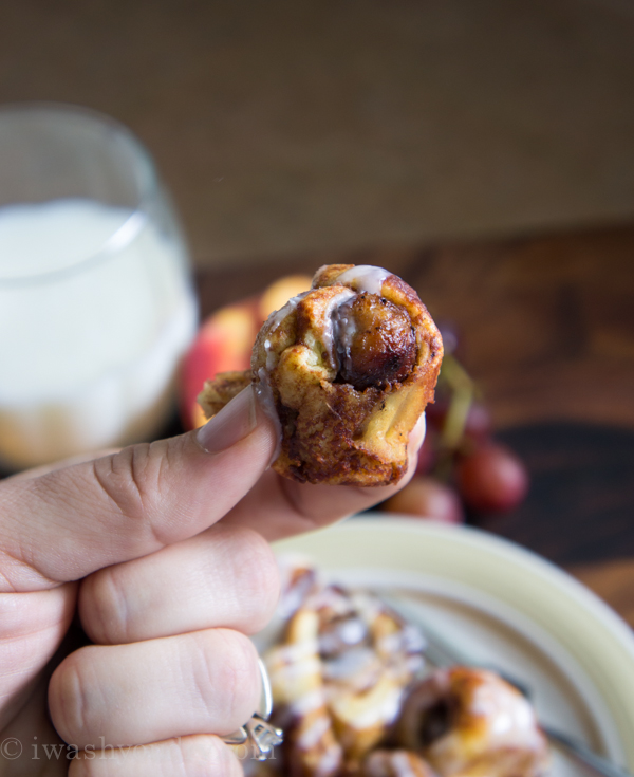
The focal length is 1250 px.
Question: Let me know the length of the silver ring.
Answer: 1.9 cm

